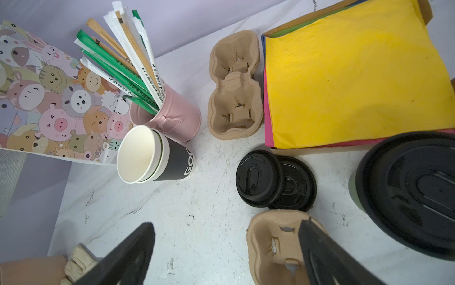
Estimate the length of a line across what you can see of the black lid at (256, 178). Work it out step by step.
Actual size ~ 8.0 cm
Edges: (235, 178), (283, 178)
Size in pixels = 283 - 235 = 48 px
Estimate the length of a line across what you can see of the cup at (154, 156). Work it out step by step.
Actual size ~ 7.9 cm
Edges: (152, 129), (157, 180)
Size in pixels = sqrt((157 - 152)**2 + (180 - 129)**2) = 51 px
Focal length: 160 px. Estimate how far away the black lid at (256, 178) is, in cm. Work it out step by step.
Distance = focal length * actual size / size in pixels = 160 * 8.0 / 48 = 26.7 cm
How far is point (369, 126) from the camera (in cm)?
19.9
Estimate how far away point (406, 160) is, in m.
0.125
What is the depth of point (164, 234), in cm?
34.2
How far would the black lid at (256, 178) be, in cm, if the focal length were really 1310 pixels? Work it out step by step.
Distance = focal length * actual size / size in pixels = 1310 * 8.0 / 48 = 218.3 cm
